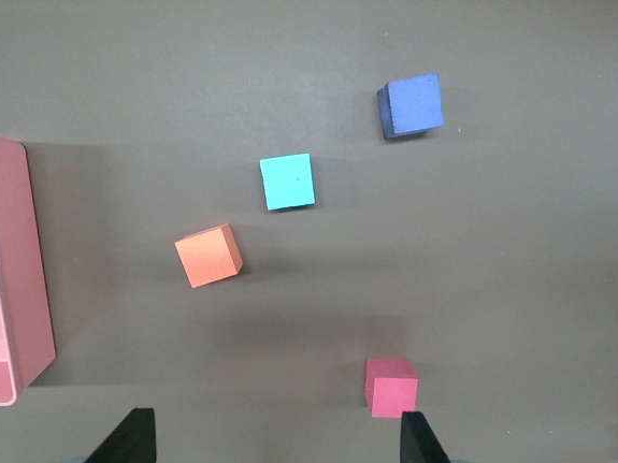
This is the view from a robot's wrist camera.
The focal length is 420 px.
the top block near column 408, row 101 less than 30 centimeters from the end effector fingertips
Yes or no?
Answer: No.
